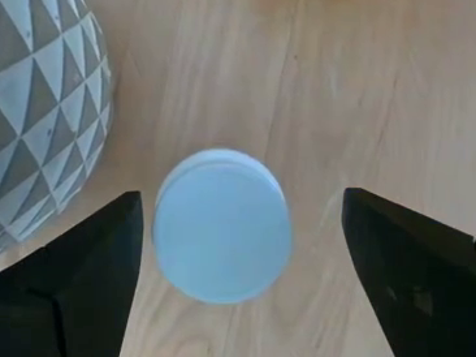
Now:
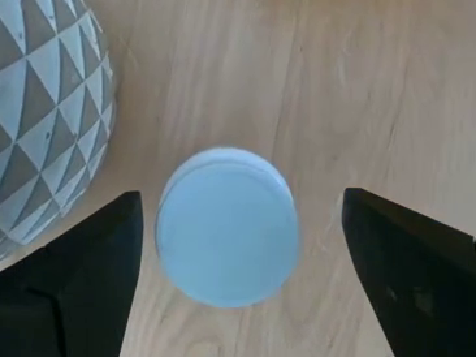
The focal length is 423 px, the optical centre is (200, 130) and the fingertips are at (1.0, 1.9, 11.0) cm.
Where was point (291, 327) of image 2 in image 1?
[280, 326]
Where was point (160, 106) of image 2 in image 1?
[156, 107]
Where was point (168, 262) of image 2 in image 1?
[163, 259]
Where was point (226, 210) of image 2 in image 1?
[222, 204]
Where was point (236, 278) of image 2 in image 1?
[229, 275]
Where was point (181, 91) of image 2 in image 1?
[177, 94]
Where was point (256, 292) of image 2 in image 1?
[247, 289]
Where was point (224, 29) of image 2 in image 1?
[221, 34]
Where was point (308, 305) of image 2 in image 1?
[298, 304]
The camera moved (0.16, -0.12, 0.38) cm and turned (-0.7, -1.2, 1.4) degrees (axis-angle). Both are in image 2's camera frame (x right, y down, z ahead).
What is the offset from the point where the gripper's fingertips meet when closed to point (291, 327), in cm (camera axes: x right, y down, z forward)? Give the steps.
In image 1: (280, 326)
Lens distortion: small
Without the rotation = (280, 326) rotated by (0.7, 1.2, -1.4) degrees = (293, 318)
Shift in y = 318 - 327 = -9 px, too small to triangulate
Estimated depth ≈ 15.5 cm
Right of the camera = (x - centre x) × depth / focal length = (291 - 200) × 15.5 / 423 = 3.3 cm
Down from the camera = (y - centre y) × depth / focal length = (327 - 130) × 15.5 / 423 = 7.2 cm
Offset = (right, down, depth) - fingertips = (3.3, 7.2, 15.5) - (1.0, 1.9, 11.0) = (2.3, 5.3, 4.5) cm
Between the fingers? no
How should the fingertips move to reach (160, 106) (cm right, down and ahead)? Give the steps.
In image 1: (156, 107)
Lens distortion: small
Without the rotation = (156, 107) rotated by (0.7, 1.2, -1.4) degrees = (164, 103)
Shift in x = 164 - 160 = 4 px, too small to triangulate
Estimated depth ≈ 15.6 cm
Right of the camera = (x - centre x) × depth / focal length = (160 - 200) × 15.6 / 423 = -1.5 cm
Down from the camera = (y - centre y) × depth / focal length = (106 - 130) × 15.6 / 423 = -0.9 cm
Offset = (right, down, depth) - fingertips = (-1.5, -0.9, 15.6) - (1.0, 1.9, 11.0) = (-2.5, -2.8, 4.6) cm
Between the fingers? no
